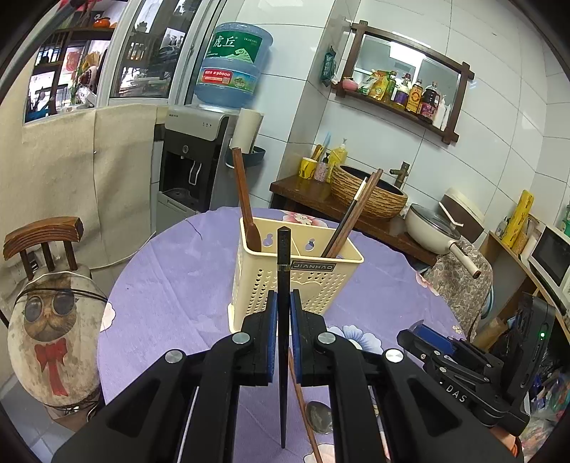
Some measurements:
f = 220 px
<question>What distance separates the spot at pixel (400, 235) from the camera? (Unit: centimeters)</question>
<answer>83.3 cm</answer>
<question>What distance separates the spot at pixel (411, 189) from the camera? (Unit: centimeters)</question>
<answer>109.7 cm</answer>
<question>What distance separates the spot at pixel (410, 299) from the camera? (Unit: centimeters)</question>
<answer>45.7 cm</answer>
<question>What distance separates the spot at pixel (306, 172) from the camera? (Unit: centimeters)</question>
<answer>112.9 cm</answer>
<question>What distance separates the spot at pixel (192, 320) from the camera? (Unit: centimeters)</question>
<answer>27.9 cm</answer>
